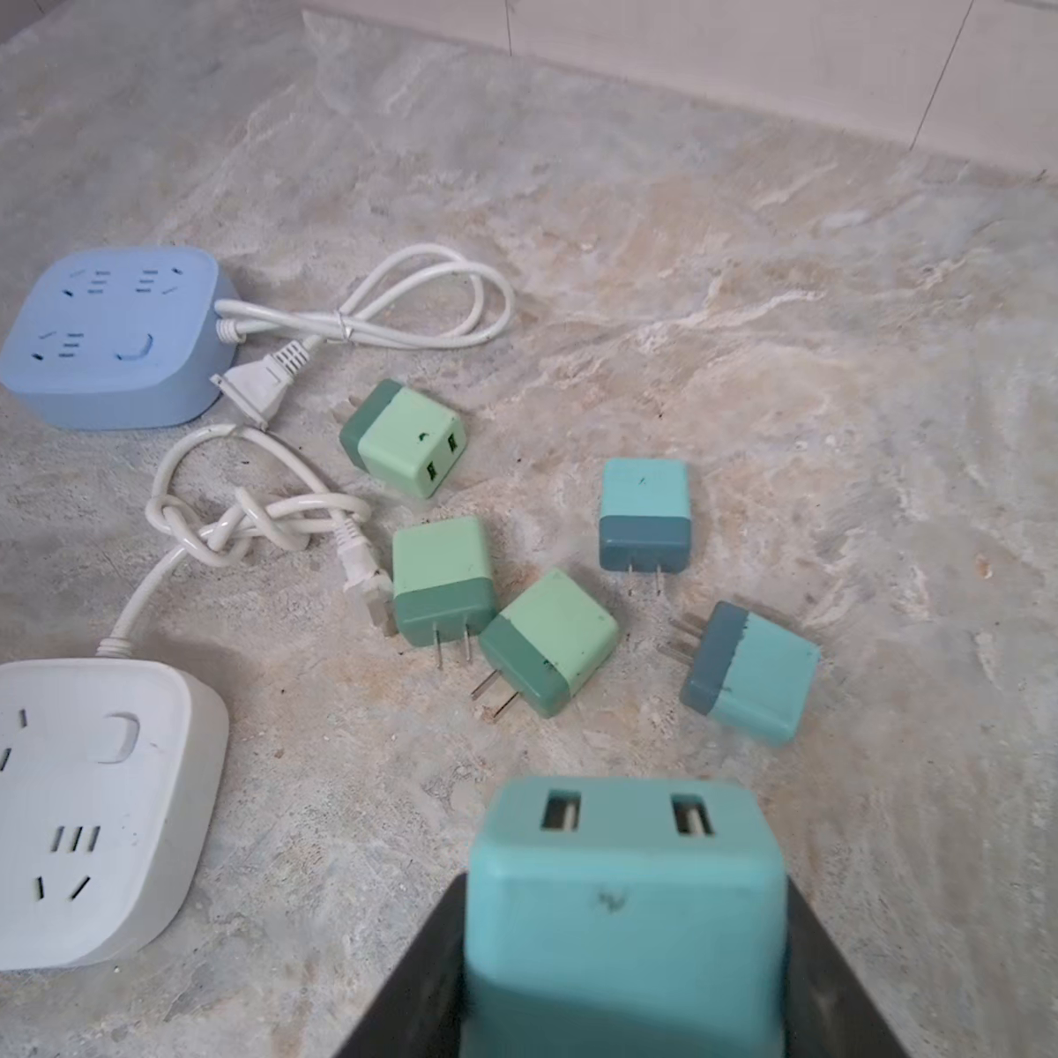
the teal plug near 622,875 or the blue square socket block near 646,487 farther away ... The blue square socket block
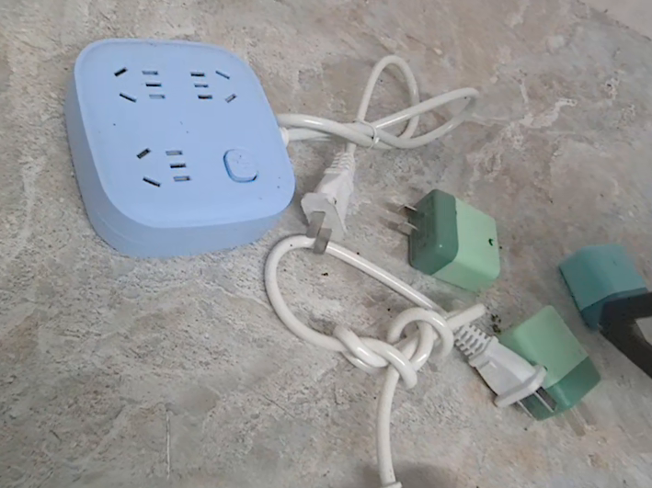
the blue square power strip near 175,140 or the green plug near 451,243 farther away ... The green plug
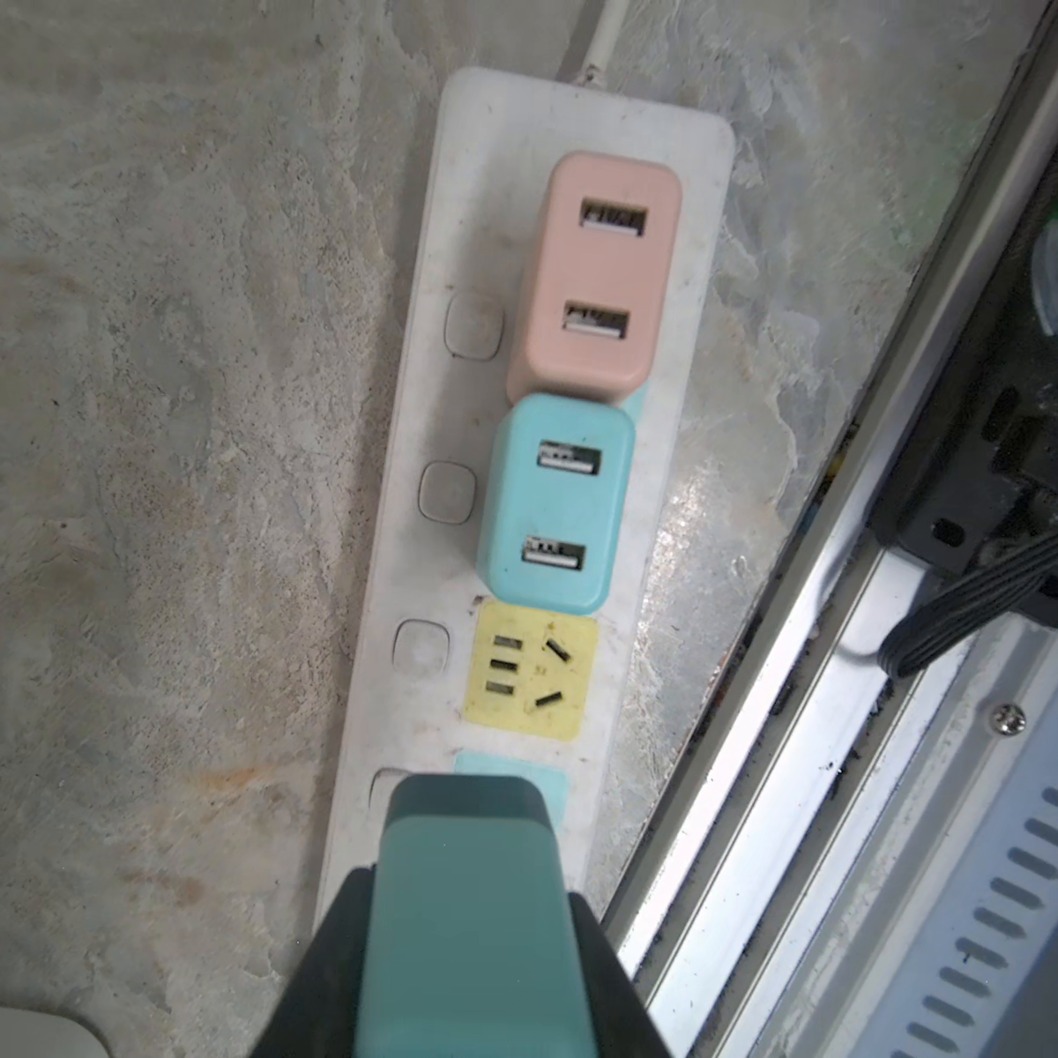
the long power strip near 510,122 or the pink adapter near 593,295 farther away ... The long power strip
